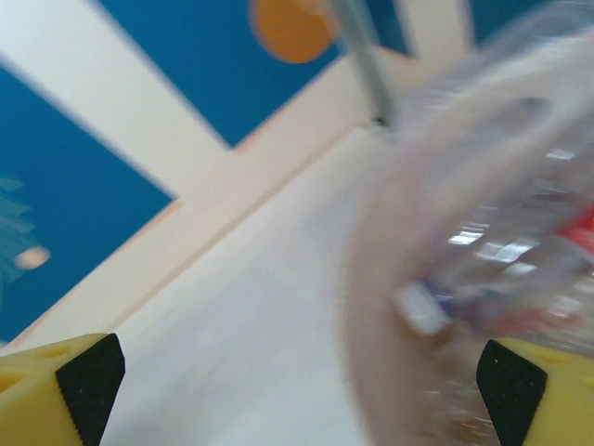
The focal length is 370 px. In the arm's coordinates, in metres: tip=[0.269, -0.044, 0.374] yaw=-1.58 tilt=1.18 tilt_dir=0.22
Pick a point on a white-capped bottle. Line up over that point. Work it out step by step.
White-capped bottle: at (424, 309)
Where the gripper would land: (407, 417)
Error right in the image ≈ 0.013 m
Error up in the image ≈ 0.060 m
Image right, in the arm's axes = (cos(yaw), sin(yaw)) = (cos(-1.58), sin(-1.58)) = (-0.009, -1.000)
Image up, in the arm's axes = (-sin(yaw), cos(yaw)) = (1.000, -0.009)
Move = error right × image right + error up × image up = 0.013 × (-0.009, -1.000) + 0.060 × (1.000, -0.009) = (0.060, -0.014) m
Goal = tip + move = (0.269, -0.044) + (0.060, -0.014) = (0.329, -0.058) m
Distance to move = √(0.060² + (-0.014)²) = 0.062 m
Lined up already (within 0.02 m)? 0.062 ≥ 0.02, so no
